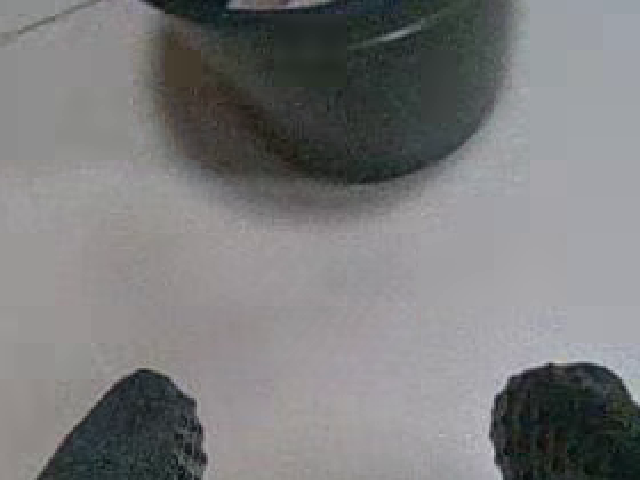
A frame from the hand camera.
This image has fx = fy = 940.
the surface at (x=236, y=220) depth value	27.8 inches
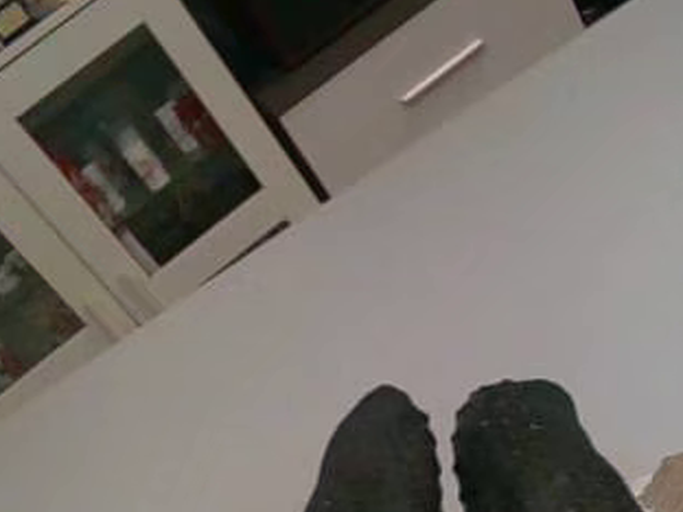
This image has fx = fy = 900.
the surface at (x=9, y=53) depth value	50.9 inches
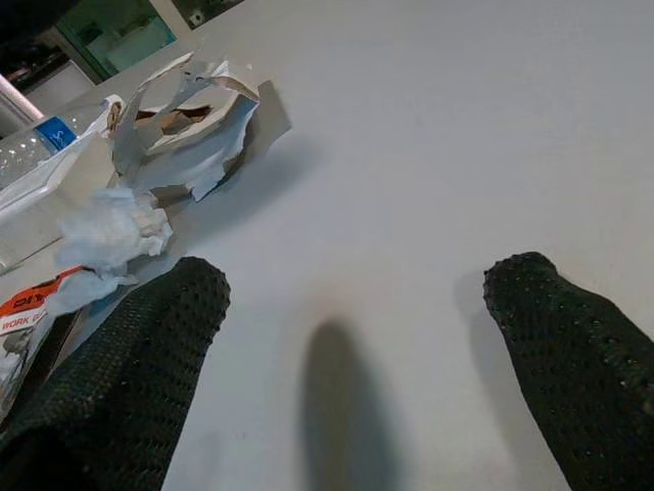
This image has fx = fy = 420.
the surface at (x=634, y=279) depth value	4.0 inches
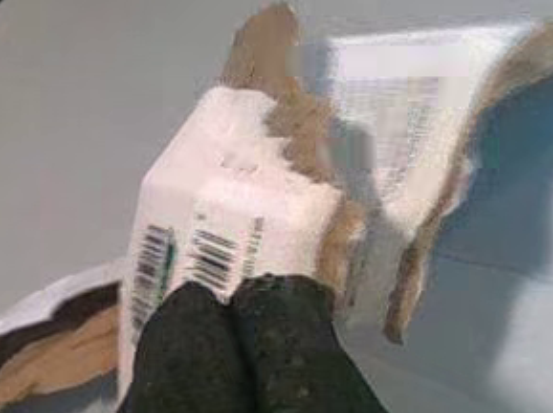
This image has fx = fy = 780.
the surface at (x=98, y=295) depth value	8.2 inches
